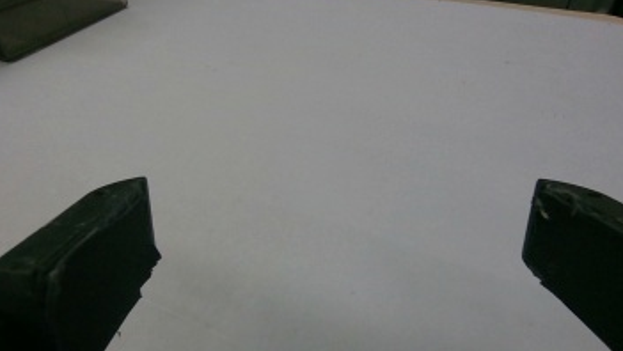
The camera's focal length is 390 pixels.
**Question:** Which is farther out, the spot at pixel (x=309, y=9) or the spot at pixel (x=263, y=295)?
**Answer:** spot at pixel (x=309, y=9)

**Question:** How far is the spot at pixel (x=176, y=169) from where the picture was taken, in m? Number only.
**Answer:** 0.194

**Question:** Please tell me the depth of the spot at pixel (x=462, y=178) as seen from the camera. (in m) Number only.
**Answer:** 0.192

